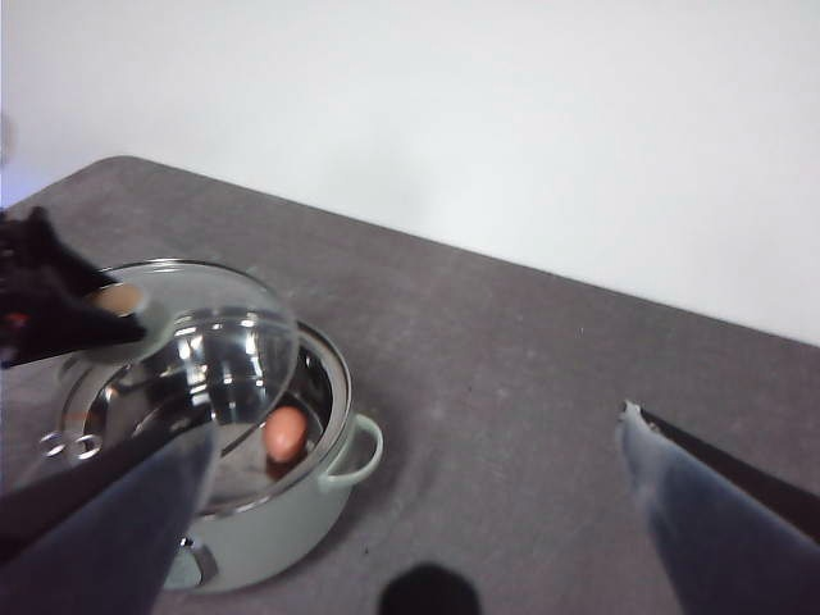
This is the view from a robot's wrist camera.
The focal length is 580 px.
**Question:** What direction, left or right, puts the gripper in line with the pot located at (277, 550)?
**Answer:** left

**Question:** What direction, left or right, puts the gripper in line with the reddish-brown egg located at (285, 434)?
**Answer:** left

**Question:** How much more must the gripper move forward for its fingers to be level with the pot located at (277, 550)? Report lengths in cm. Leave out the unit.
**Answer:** 24.7

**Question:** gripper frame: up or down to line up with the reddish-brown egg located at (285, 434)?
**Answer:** down

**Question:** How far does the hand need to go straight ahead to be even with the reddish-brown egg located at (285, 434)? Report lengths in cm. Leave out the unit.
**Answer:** 33.9

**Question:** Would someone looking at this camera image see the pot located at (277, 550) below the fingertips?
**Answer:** yes

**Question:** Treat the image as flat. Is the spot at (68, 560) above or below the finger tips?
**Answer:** below

